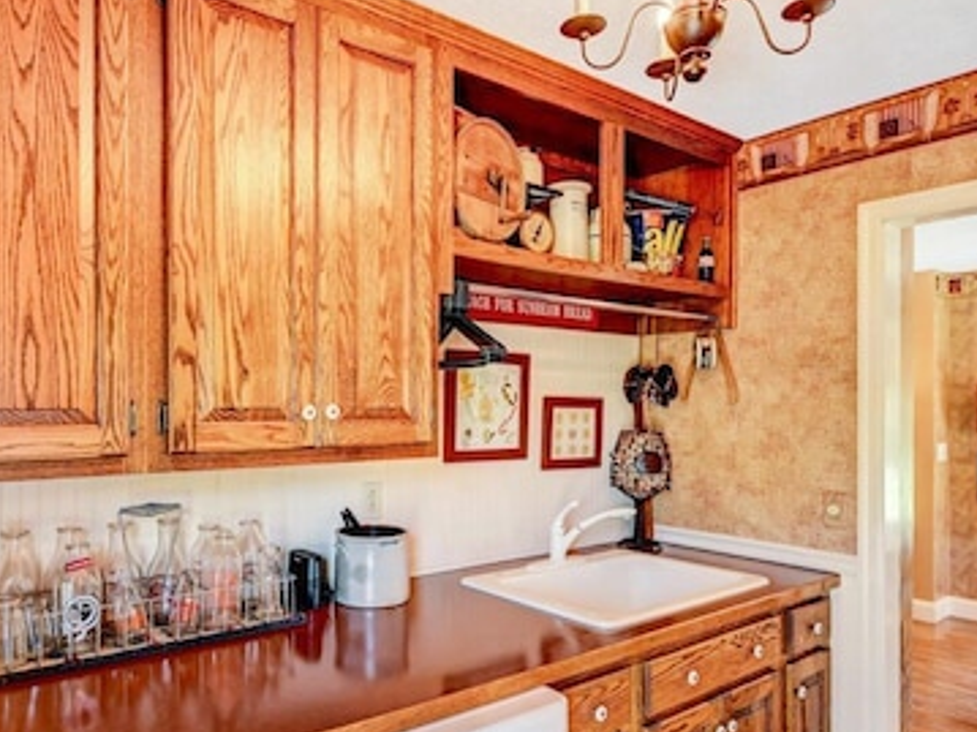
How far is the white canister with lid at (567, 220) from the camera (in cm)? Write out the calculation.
Edges: (570, 179), (570, 258)
Real span ≈ 22.4 cm
Span in pixels = 258 − 179 = 79 px
Focal length ≈ 710 px
Distance = focal length × real span ÷ span in pixels = 710 × 22.4 ÷ 79 = 201.3 cm
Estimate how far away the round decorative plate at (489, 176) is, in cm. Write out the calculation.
Edges: (489, 118), (489, 241)
Real span ≈ 31.8 cm
Span in pixels = 241 − 118 = 123 px
Distance = focal length × real span ÷ span in pixels = 710 × 31.8 ÷ 123 = 183.6 cm
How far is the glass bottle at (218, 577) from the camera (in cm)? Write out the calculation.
Edges: (217, 523), (217, 631)
Real span ≈ 24.3 cm
Span in pixels = 631 − 523 = 108 px
Distance = focal length × real span ÷ span in pixels = 710 × 24.3 ÷ 108 = 159.8 cm
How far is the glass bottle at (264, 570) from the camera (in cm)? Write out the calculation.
Edges: (257, 518), (263, 622)
Real span ≈ 24.4 cm
Span in pixels = √((263 − 257)² + (622 − 518)²) = 104 px
Distance = focal length × real span ÷ span in pixels = 710 × 24.4 ÷ 104 = 166.6 cm
